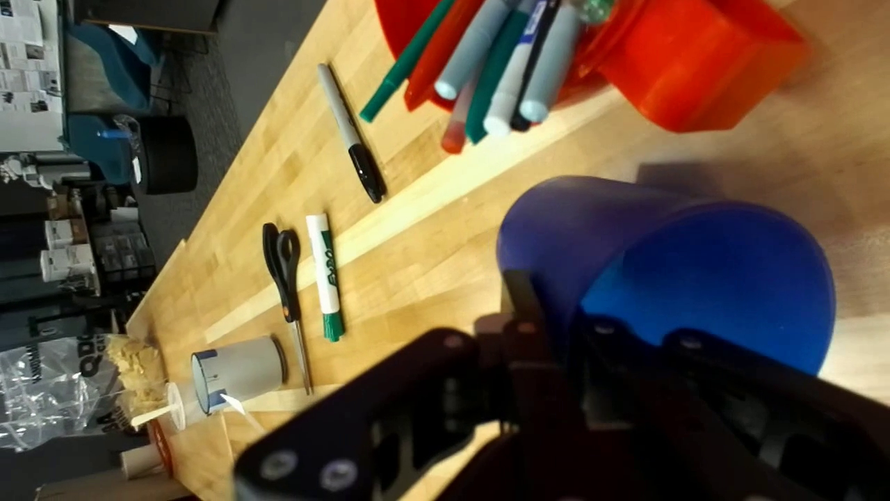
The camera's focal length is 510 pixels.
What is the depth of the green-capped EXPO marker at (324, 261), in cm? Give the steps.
Physical size ≈ 11.7 cm
Edge pixels: (317, 214), (336, 341)
Apparent size = √((336 − 317)² + (341 − 214)²) = 128 px
Depth = focal length × physical size ÷ apparent size = 510 × 11.7 ÷ 128 = 46.6 cm
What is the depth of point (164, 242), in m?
5.11
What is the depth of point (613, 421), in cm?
10.5
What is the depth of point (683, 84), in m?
0.14
